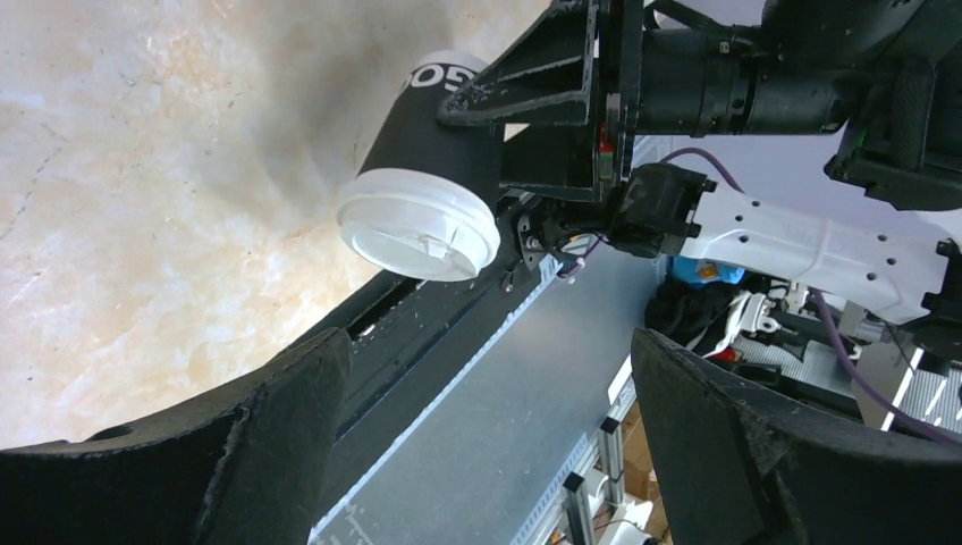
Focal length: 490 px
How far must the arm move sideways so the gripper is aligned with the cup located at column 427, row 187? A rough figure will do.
Left 3 cm.
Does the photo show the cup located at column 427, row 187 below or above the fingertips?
Above.
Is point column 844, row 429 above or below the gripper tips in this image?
Below.
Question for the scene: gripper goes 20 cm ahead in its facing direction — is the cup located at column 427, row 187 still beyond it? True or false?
False.
